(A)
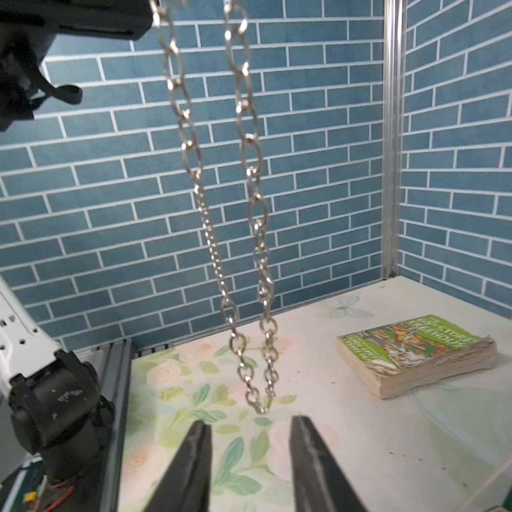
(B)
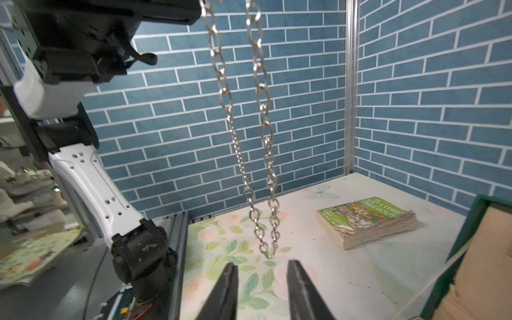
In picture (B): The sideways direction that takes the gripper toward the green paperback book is right.
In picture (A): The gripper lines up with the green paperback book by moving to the right.
